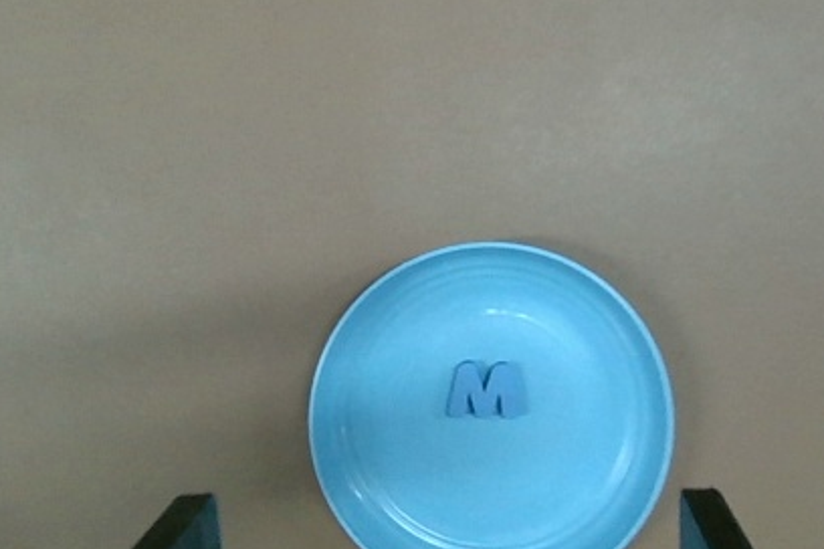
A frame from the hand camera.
The approach-axis offset between the TCP and the blue plate near column 491, row 424 is twenty-seven centimetres.
